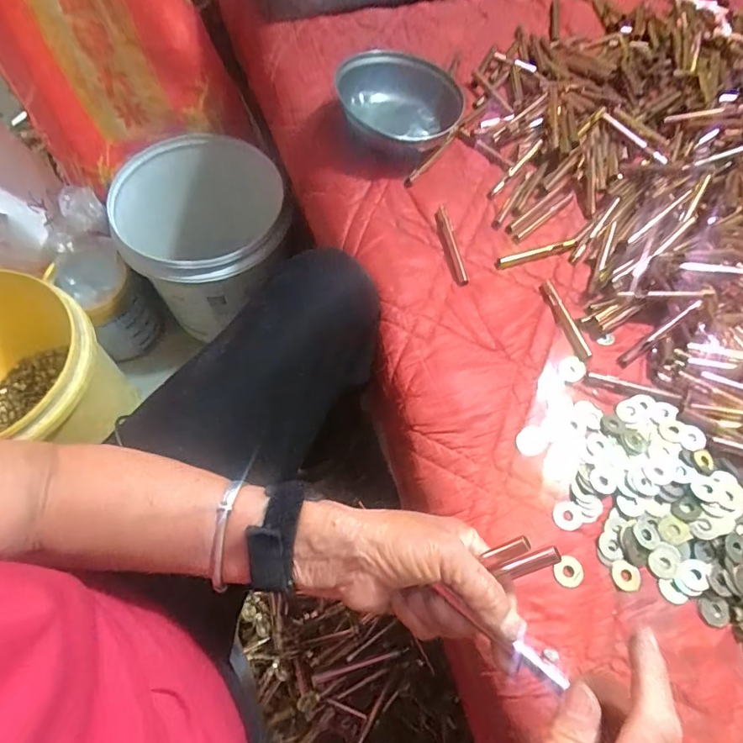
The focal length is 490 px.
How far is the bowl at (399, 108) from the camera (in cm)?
53.4
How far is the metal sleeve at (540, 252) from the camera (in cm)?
49.1
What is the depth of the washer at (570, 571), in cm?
37.2
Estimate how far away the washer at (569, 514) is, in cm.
38.5
